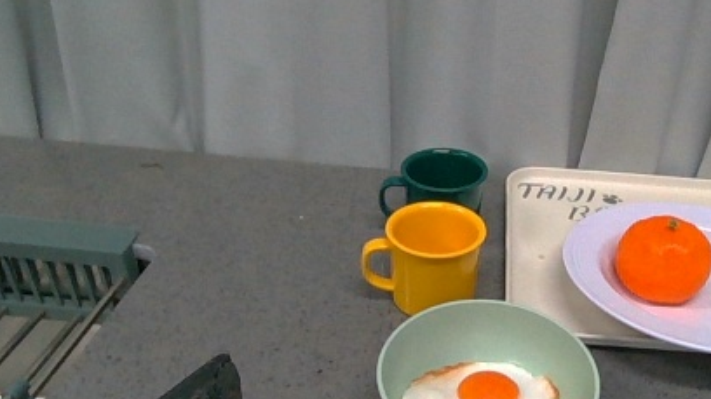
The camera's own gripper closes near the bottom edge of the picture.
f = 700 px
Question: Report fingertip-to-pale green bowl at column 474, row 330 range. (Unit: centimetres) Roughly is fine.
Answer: about 38 centimeters

